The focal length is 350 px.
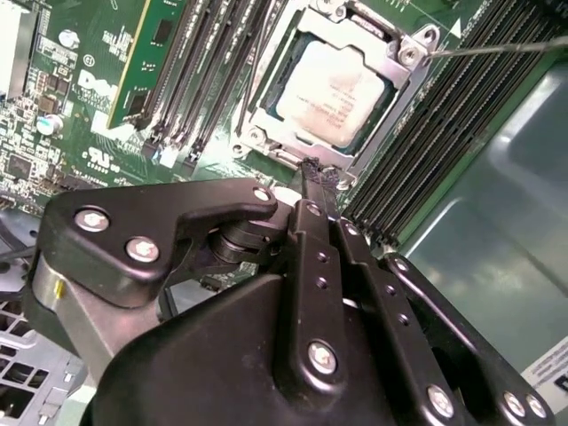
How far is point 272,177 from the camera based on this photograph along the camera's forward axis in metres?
0.199

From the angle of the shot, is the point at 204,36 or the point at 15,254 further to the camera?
the point at 15,254

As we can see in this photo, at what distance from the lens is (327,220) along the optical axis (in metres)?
0.122

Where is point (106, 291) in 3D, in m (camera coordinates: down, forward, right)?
(0.015, 0.067, -0.034)

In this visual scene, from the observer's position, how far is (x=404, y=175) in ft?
0.648

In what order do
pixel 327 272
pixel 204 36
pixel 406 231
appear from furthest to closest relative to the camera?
pixel 406 231, pixel 204 36, pixel 327 272

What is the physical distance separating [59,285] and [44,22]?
0.150 metres

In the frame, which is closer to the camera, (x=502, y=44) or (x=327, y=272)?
(x=327, y=272)

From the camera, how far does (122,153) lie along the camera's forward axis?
19.1cm

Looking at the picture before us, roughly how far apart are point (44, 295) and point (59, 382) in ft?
0.561

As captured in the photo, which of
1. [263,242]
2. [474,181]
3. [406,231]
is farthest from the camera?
[406,231]

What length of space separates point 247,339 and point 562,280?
0.126 meters

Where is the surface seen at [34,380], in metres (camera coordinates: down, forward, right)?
(0.096, 0.197, -0.140)

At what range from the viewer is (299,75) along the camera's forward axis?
0.166m

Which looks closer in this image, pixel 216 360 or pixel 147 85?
pixel 216 360

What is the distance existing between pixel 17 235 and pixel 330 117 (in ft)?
0.686

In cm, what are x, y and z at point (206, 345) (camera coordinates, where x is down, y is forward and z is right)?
(2.4, 6.2, -1.3)

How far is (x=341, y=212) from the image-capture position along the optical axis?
0.211 meters

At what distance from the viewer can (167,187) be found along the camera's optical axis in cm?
9.3

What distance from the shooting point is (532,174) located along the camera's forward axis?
0.531 ft

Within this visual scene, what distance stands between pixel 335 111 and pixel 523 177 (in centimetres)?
9.4

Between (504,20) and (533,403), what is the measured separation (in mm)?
162

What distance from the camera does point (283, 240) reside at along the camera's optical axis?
116mm
